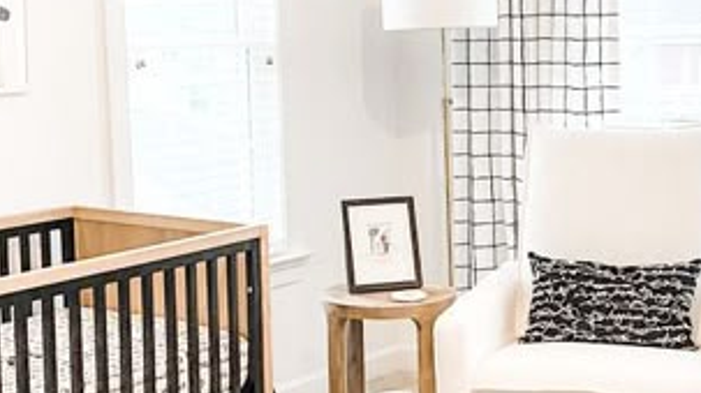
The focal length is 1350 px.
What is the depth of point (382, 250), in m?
3.807
